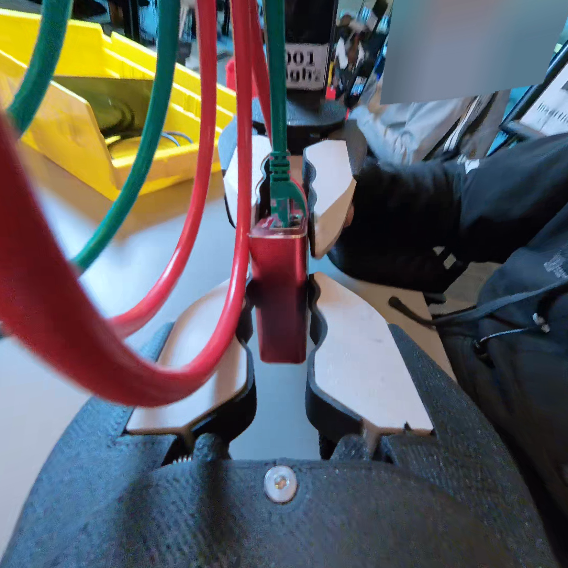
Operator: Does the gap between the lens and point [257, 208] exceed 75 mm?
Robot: Yes.
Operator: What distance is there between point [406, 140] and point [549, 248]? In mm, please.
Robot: Approximately 730 mm.
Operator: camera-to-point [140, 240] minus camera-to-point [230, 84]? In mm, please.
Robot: Approximately -321 mm.
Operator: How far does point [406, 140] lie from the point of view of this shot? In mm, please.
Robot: Approximately 884 mm.
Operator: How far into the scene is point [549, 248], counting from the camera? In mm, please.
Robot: Approximately 287 mm.
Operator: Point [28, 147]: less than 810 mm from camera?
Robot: Yes.
